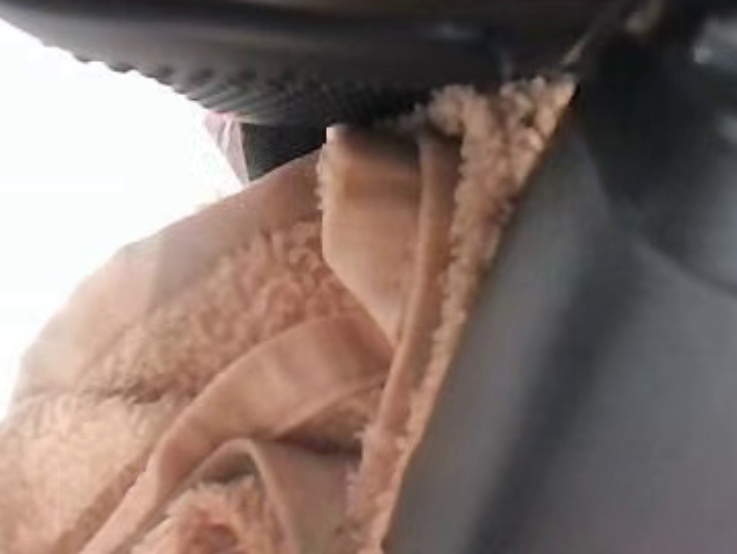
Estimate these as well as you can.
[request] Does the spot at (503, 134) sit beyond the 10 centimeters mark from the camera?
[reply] No.
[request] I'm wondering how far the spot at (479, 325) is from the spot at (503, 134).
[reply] 2.1 centimeters.
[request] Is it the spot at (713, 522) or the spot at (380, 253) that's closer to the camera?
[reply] The spot at (713, 522).
